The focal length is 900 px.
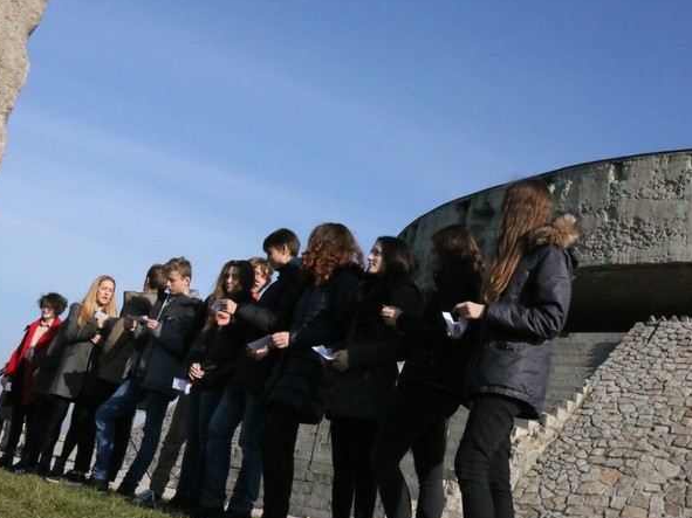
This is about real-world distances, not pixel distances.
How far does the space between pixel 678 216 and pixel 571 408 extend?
4710mm

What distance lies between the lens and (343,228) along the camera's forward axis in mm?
5503

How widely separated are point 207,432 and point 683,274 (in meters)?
10.5

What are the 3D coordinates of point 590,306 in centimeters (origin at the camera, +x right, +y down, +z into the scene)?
(452, 89, 1663)

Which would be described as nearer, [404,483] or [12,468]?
[404,483]

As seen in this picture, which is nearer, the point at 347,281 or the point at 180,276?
the point at 347,281

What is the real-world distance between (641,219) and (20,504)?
12.4 meters

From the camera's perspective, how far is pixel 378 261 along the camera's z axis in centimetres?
520

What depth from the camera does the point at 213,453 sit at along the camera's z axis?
5725mm

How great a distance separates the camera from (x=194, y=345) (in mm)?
6513

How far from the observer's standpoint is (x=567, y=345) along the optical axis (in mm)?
14273

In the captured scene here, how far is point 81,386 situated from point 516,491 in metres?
4.77

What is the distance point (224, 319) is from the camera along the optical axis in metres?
5.92

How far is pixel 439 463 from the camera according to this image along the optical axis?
4.69m

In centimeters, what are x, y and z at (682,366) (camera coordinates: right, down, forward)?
(425, 136, 1136)

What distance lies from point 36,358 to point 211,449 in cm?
274

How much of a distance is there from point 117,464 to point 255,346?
2325mm

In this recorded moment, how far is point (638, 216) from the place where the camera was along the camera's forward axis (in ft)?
48.3

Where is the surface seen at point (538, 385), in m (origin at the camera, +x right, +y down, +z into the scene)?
(0.80, 0.53, 3.75)

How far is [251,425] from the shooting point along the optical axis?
222 inches

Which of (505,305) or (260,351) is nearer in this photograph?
(505,305)

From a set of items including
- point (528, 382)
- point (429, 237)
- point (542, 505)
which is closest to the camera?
point (528, 382)

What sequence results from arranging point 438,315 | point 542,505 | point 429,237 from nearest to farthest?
point 438,315
point 542,505
point 429,237
